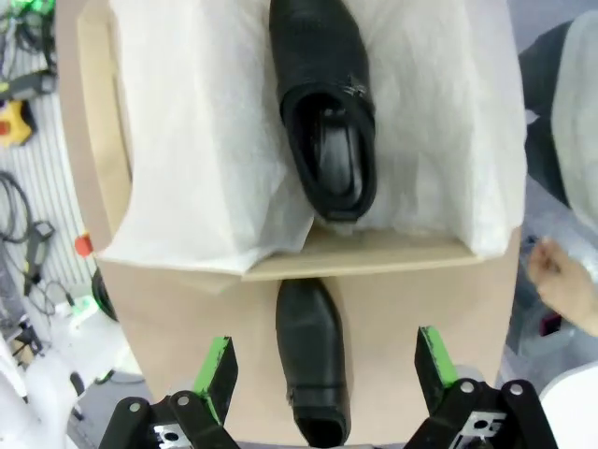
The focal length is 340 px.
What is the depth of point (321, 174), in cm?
28.0
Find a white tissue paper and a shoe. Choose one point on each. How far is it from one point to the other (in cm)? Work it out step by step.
White tissue paper: at (219, 201), depth: about 27.0 cm
Shoe: at (308, 320), depth: about 38.3 cm
Difference in the image plane: about 14.8 cm
Depth difference = 38.3 - 27.0 = 11.3 cm
Straight-line distance = sqrt(difference in the image plane^2 + depth difference^2) = sqrt(14.8^2 + 11.3^2) = 18.6 cm
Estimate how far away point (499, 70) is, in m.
0.276
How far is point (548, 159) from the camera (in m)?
0.457
